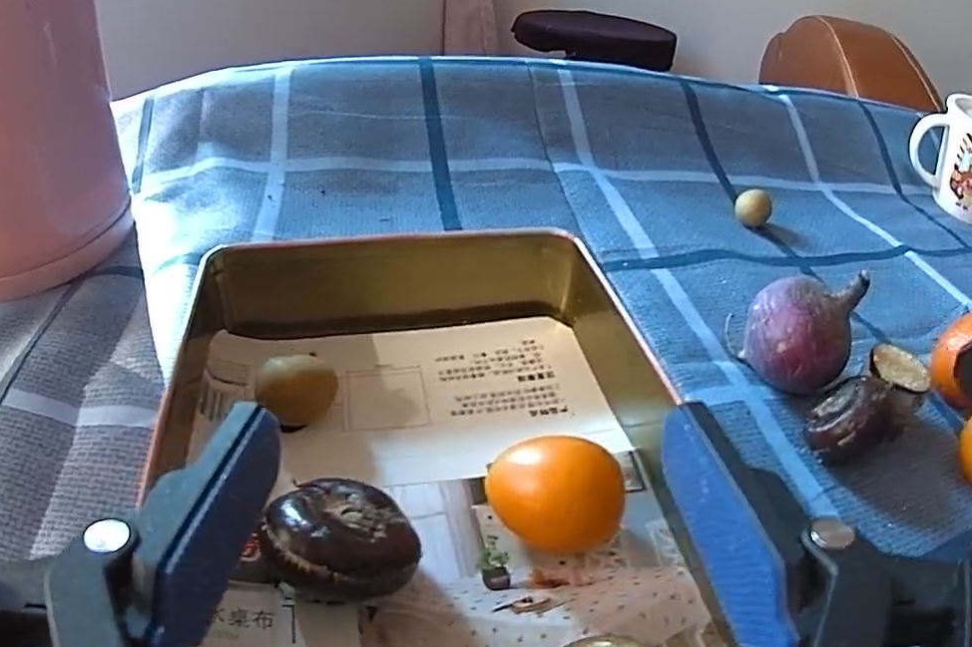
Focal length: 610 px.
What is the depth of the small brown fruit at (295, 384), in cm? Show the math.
True span ≈ 2.8 cm
Opposite edges: (272, 357), (324, 418)
Span in pixels = √((324 − 272)² + (418 − 357)²) = 80 px
Distance = focal length × true span ÷ span in pixels = 610 × 2.8 ÷ 80 = 21.4 cm
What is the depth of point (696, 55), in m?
2.366
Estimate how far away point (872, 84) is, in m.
1.171
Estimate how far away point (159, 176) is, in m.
0.366
